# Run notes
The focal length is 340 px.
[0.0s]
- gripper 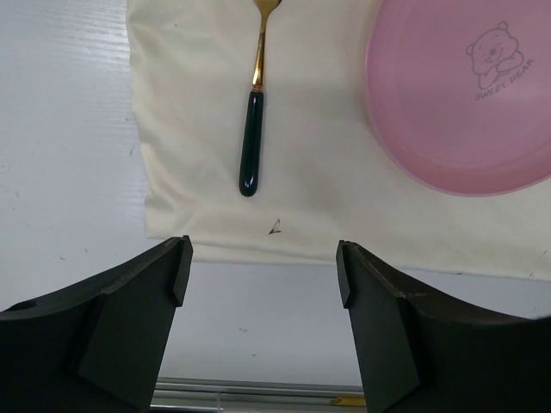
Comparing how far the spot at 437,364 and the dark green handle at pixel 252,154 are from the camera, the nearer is the spot at 437,364.
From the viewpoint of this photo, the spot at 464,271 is 31.5 centimeters away.
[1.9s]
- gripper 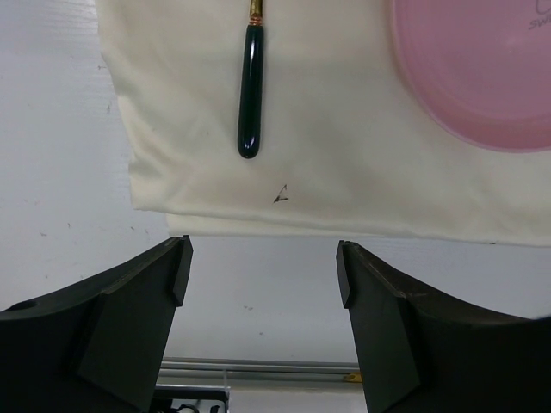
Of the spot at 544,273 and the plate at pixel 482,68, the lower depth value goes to the plate at pixel 482,68.
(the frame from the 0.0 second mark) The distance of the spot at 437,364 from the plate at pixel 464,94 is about 24.9 centimeters.
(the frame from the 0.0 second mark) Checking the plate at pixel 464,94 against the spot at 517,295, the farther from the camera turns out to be the spot at 517,295.
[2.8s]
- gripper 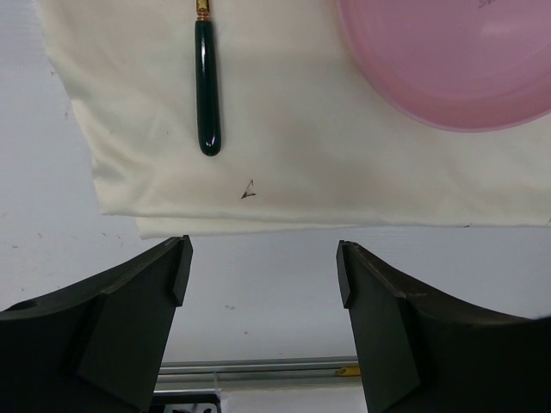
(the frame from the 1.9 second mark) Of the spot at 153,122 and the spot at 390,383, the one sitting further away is the spot at 153,122.
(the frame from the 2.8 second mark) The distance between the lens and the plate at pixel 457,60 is 21.5 centimeters.
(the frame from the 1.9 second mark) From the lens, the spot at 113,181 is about 25.6 centimeters away.
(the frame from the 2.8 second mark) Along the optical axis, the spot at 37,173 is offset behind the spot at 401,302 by 16.4 centimeters.
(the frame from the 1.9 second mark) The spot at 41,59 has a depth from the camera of 21.1 centimeters.
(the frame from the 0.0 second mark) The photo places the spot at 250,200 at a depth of 28.6 centimeters.
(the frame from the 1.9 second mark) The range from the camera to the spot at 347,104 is 22.4 centimeters.
